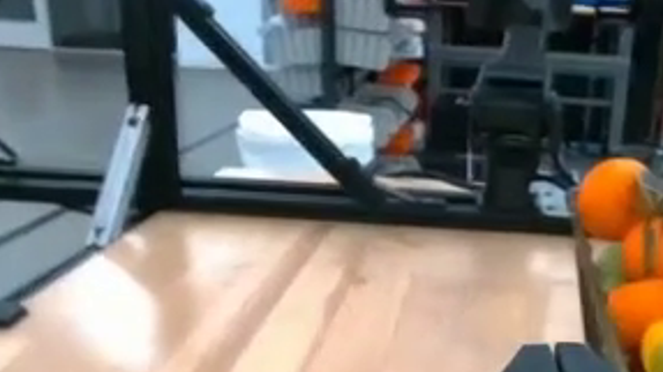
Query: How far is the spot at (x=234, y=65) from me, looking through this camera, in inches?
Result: 29.9 in.
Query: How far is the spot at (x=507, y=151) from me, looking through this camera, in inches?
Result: 28.8 in.
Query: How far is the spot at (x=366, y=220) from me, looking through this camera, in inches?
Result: 30.2 in.
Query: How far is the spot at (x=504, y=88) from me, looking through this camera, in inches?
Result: 27.8 in.
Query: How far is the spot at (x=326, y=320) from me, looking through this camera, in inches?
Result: 21.7 in.
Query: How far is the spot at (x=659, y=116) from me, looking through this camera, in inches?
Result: 167.4 in.
